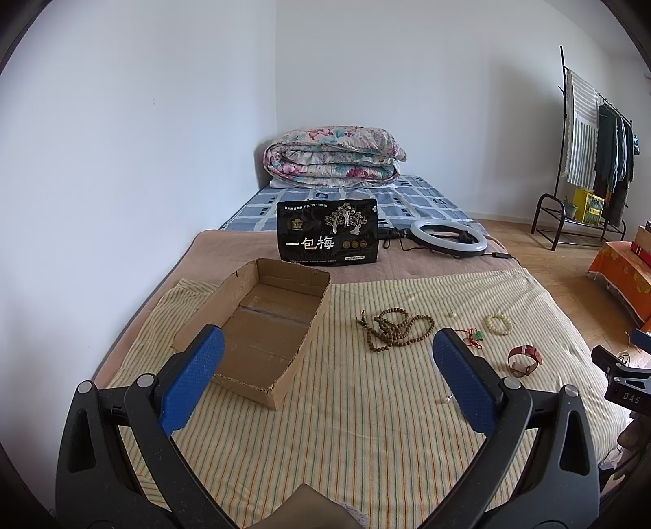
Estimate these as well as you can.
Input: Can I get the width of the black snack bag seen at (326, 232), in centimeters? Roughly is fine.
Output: 15 cm
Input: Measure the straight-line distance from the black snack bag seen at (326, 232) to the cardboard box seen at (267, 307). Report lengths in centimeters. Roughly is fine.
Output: 23 cm
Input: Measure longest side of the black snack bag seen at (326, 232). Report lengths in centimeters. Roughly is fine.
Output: 23 cm
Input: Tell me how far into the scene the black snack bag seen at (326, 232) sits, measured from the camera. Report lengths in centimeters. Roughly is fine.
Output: 58 cm
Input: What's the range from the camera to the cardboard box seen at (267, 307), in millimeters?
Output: 449 mm
